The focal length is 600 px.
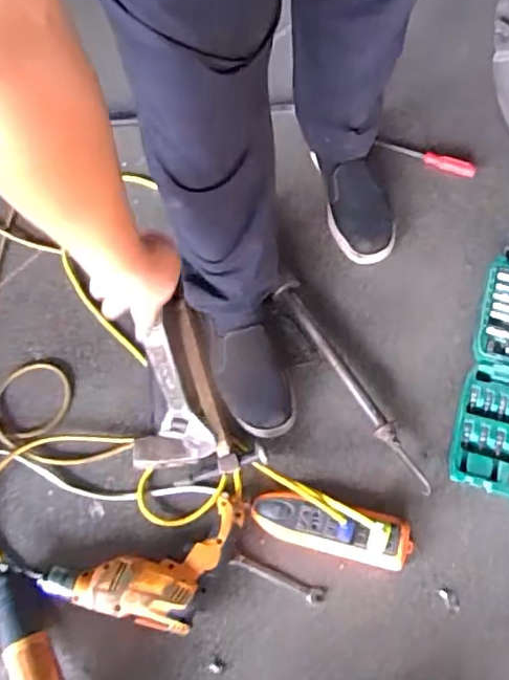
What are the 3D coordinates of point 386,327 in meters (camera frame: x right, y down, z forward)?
(0.219, -0.020, 1.004)

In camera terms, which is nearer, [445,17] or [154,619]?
[154,619]

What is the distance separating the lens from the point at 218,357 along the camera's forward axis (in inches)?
36.97

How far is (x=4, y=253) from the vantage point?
1076mm

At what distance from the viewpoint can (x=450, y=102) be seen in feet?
3.795

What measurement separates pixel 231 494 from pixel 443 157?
716mm

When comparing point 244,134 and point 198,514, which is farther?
point 198,514

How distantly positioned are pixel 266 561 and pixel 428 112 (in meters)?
0.856

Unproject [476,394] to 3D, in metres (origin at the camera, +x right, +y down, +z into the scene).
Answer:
(0.345, 0.085, 0.941)

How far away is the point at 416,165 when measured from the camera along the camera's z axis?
1.125m

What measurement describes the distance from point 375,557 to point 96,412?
0.477m

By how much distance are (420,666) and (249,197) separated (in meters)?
0.677

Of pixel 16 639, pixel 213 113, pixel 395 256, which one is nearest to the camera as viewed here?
pixel 213 113

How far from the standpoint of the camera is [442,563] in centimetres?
86.5

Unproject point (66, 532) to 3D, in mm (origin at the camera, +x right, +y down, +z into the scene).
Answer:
(-282, 289, 891)

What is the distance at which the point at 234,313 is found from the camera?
89.8 cm

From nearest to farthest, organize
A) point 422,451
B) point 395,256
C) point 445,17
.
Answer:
point 422,451
point 395,256
point 445,17

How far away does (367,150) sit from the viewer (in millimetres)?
987

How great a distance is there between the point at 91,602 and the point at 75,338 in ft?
1.379

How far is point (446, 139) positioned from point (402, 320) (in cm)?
38.0

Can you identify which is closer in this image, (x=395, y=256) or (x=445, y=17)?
(x=395, y=256)

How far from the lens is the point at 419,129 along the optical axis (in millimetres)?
1145

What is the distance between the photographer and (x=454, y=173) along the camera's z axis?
1.118 metres
